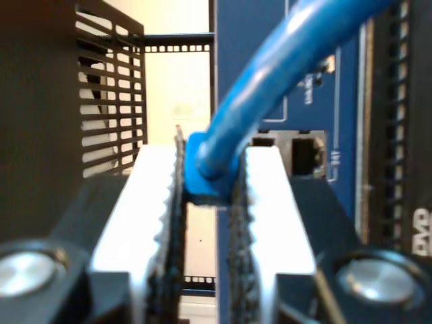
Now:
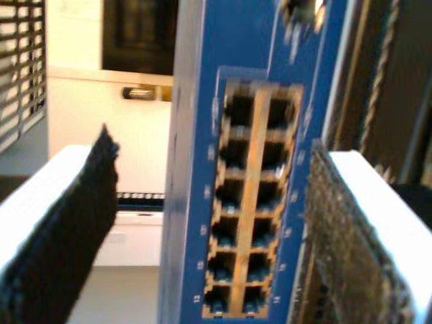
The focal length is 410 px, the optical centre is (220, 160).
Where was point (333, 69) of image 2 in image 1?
[355, 109]
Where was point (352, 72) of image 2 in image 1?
[369, 107]
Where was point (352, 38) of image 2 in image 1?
[365, 74]
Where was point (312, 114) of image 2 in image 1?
[338, 157]
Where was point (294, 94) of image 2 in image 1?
[316, 137]
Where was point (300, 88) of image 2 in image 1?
[322, 131]
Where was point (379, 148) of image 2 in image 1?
[416, 187]
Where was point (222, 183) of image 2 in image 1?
moved
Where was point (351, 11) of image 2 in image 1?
[362, 48]
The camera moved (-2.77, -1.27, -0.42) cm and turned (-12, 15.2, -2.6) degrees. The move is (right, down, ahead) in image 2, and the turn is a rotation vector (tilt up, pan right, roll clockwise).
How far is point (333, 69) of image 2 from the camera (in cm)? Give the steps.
In image 1: (355, 109)
Lens distortion: small
Without the rotation = (355, 109) rotated by (12, -15.2, 2.6) degrees = (249, 27)
Disparity in x = 249 - 333 = -84 px
Pixels from centre = 249 - 220 = 29 px
Depth = (focal length * move right - pixels from centre * move ahead) / disparity = (410 * (-2.77) - 29 * (-0.42)) / (-84) = (-1135.7 - (-12.18)) / (-84) = -1123.52 / (-84) = 13.4 cm
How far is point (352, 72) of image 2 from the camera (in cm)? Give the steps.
In image 1: (369, 107)
Lens distortion: small
Without the rotation = (369, 107) rotated by (12, -15.2, 2.6) degrees = (262, 26)
Disparity in x = 262 - 352 = -90 px
Pixels from centre = 262 - 220 = 42 px
Depth = (focal length * move right - pixels from centre * move ahead) / disparity = (410 * (-2.77) - 42 * (-0.42)) / (-90) = (-1135.7 - (-17.64)) / (-90) = -1118.06 / (-90) = 12.4 cm
